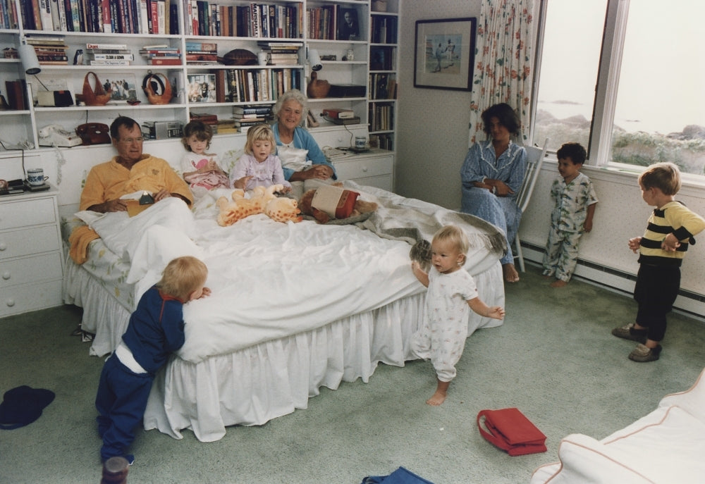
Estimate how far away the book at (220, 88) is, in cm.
424.6
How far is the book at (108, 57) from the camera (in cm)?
369.1
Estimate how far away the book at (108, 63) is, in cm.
369.3
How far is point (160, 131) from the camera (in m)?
3.961
